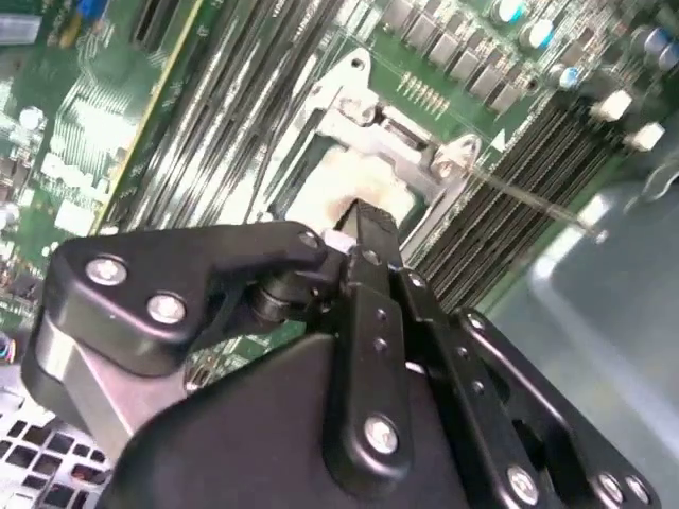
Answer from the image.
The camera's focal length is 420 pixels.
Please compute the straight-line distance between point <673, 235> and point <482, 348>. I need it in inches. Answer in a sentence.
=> The Euclidean distance from point <673, 235> to point <482, 348> measures 4.0 in.
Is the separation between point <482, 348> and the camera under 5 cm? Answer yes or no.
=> No.
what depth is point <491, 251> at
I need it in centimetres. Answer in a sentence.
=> The distance from the camera to point <491, 251> is 19.7 cm.
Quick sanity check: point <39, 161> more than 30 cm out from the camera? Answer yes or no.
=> No.
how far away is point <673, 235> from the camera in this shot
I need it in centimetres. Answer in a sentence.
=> In this image, the depth of point <673, 235> is roughly 15.5 cm.
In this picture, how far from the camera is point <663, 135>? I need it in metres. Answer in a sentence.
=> Looking through the camera, point <663, 135> is about 0.175 m away.
